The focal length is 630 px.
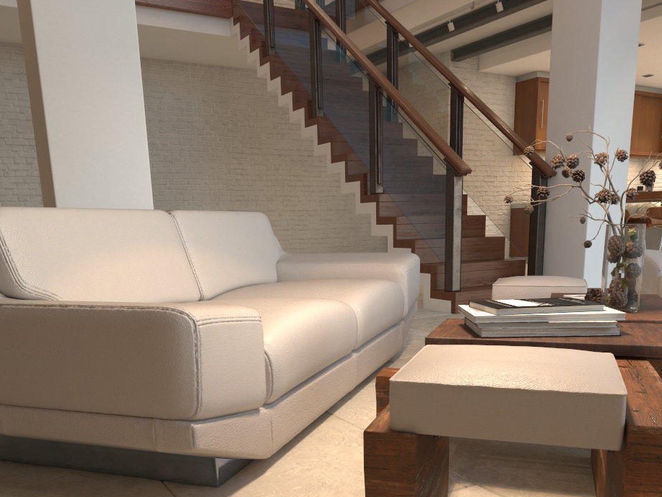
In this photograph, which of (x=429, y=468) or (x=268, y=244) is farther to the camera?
(x=268, y=244)

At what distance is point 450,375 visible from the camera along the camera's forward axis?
1114 millimetres

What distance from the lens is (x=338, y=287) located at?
8.60 ft

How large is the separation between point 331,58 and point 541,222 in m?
2.49

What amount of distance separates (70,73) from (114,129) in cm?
28

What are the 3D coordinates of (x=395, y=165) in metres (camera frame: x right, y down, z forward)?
(0.54, -0.67, 5.42)

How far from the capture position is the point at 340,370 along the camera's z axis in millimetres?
2264

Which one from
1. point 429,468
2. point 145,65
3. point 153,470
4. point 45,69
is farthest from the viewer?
point 145,65

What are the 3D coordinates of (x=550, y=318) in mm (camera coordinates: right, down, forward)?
(573, 181, 1628)

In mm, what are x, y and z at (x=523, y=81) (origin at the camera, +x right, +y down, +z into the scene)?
(2924, -2470, 10204)

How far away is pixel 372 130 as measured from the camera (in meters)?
5.64

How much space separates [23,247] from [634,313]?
186 centimetres

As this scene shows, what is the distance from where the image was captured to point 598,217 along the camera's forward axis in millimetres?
4968

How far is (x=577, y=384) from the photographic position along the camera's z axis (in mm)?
1035

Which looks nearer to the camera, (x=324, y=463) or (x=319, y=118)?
(x=324, y=463)

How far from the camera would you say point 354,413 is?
2256 millimetres

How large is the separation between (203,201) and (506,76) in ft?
16.3

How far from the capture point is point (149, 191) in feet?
10.6

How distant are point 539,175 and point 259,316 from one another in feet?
13.3

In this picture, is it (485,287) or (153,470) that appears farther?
(485,287)

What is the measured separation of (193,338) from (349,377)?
1.12 metres

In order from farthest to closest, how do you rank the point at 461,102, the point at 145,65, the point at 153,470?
1. the point at 145,65
2. the point at 461,102
3. the point at 153,470

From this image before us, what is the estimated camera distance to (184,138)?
30.6ft
